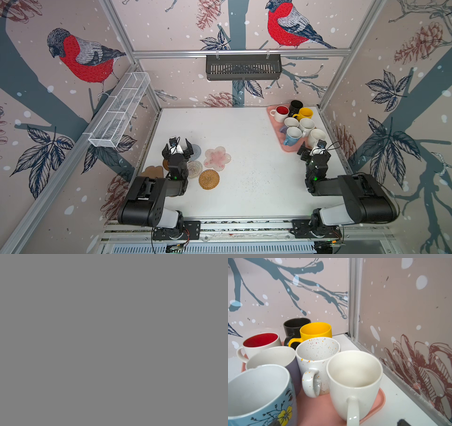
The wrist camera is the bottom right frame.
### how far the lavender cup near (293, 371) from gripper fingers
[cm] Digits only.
15.6

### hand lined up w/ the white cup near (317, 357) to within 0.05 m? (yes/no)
no

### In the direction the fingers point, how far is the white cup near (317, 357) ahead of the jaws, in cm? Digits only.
19.6

